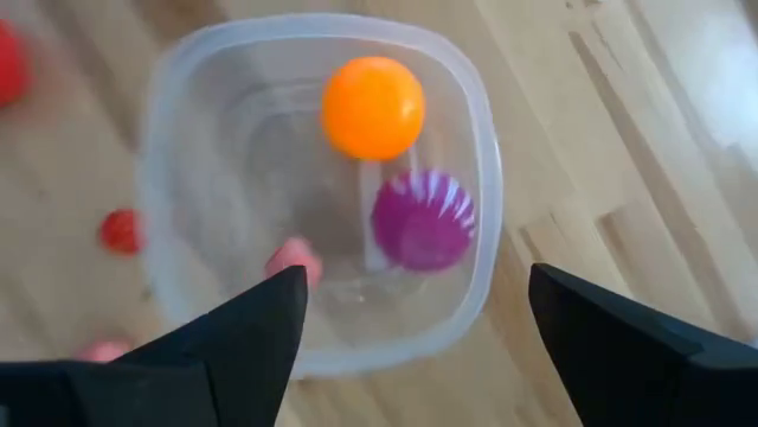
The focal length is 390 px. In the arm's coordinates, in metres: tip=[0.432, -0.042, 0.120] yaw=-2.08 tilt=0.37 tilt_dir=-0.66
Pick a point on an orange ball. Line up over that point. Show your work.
Orange ball: pixel (373, 107)
Spot straight below the gripper: (396, 252)
Error right in the picture ≈ -0.013 m
Error up in the picture ≈ 0.070 m
Picture right, in the arm's axes = (cos(yaw), sin(yaw)) = (cos(-2.08), sin(-2.08)) = (-0.487, -0.873)
Picture up, in the arm's axes = (-sin(yaw), cos(yaw)) = (0.873, -0.487)
Move = error right * picture right + error up * picture up = -0.013 * (-0.487, -0.873) + 0.070 * (0.873, -0.487) = (0.067, -0.023) m
Target = tip + move = (0.432, -0.042) + (0.067, -0.023) = (0.499, -0.065) m
Length of the move = sqrt(0.067^2 + (-0.023)^2) = 0.071 m
Lined up before moving (within 0.02 m)? 0.071 >= 0.02, so no
